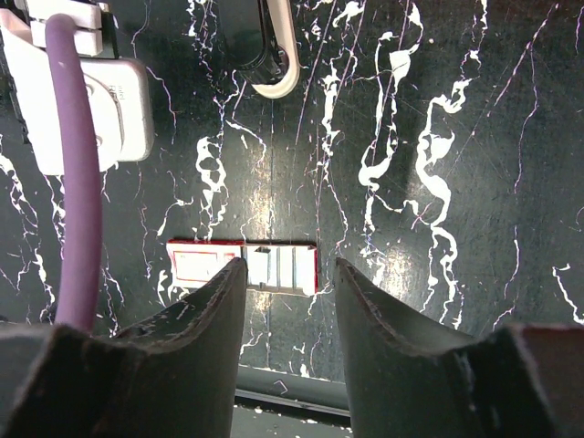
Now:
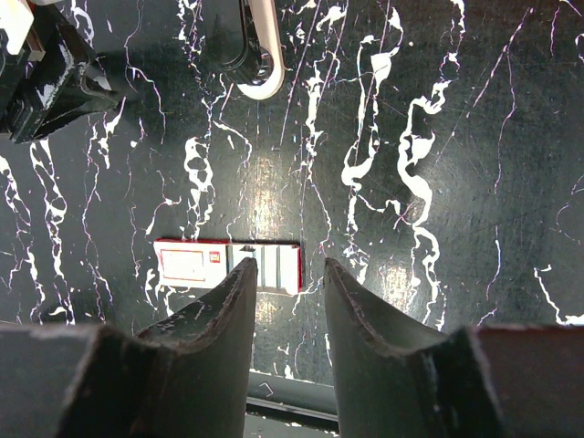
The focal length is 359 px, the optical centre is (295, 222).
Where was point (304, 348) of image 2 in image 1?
[320, 347]
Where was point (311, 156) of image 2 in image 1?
[327, 156]
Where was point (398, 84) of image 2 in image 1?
[417, 82]
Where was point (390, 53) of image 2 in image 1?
[409, 50]
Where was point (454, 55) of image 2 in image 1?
[476, 52]
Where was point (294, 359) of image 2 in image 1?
[309, 358]
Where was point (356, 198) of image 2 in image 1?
[373, 198]
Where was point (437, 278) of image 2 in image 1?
[455, 278]
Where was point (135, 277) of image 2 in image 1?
[147, 279]
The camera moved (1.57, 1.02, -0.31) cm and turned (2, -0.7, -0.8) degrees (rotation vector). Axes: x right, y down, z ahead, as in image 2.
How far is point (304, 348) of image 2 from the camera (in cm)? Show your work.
Same point in image 1: (320, 347)
Lens distortion: small
Without the rotation = (320, 347) rotated by (-2, 0.7, 0.8) degrees = (323, 362)
Shift in x = 323 − 304 = 19 px
Pixels from centre = 323 − 295 = 28 px
Depth = (focal length × move right − pixels from centre × move ahead) / shift = (359 × 1.57 − 28 × (-0.31)) / 19 = (563.63 − (-8.68)) / 19 = 572.31 / 19 = 30.1 cm
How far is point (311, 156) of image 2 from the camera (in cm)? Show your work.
Same point in image 1: (327, 156)
Lens distortion: small
Without the rotation = (327, 156) rotated by (-2, 0.7, 0.8) degrees = (332, 169)
Shift in x = 332 − 311 = 21 px
Pixels from centre = 332 − 295 = 37 px
Depth = (focal length × move right − pixels from centre × move ahead) / shift = (359 × 1.57 − 37 × (-0.31)) / 21 = (563.63 − (-11.47)) / 21 = 575.1 / 21 = 27.4 cm
